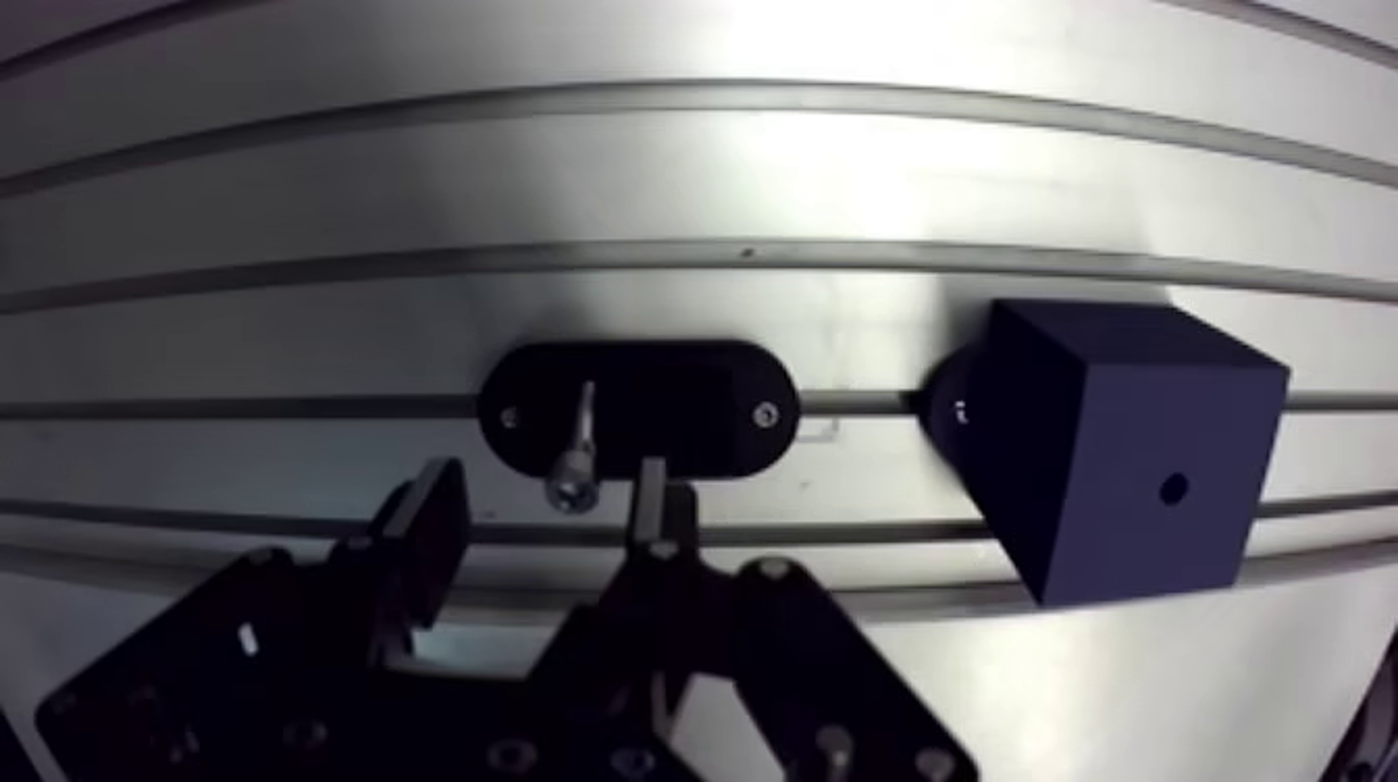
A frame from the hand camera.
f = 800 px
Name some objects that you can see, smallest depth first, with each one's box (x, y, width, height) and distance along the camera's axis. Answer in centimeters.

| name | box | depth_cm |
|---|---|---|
| metal bolt | [283, 718, 46, 35] | 8.2 |
| dark blue box | [961, 299, 329, 306] | 19.2 |
| metal bolt | [545, 381, 54, 133] | 21.6 |
| black oval plate | [476, 341, 325, 139] | 24.7 |

